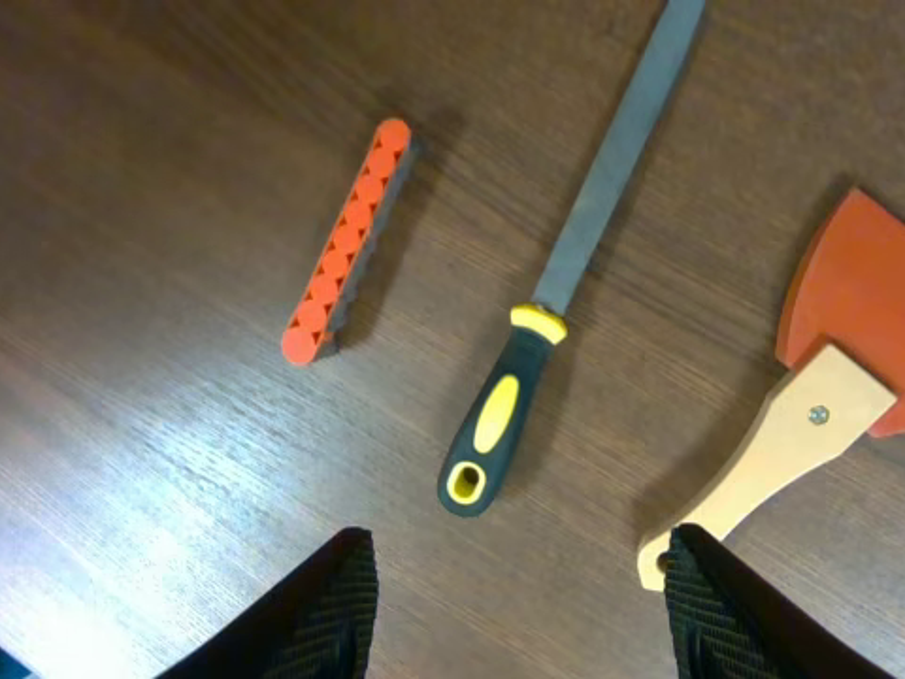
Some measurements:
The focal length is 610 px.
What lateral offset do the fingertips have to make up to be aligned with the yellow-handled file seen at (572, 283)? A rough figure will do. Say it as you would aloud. twenty-one millimetres right
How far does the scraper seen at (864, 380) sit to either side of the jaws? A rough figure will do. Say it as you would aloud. one hundred thirty-three millimetres right
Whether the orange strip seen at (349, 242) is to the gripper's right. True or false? false
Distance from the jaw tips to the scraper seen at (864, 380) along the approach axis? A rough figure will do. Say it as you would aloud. one hundred thirty-seven millimetres
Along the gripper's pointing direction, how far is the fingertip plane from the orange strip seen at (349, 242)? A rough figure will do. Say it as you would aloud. one hundred ninety-nine millimetres
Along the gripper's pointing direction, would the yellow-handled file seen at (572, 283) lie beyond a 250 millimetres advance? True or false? false
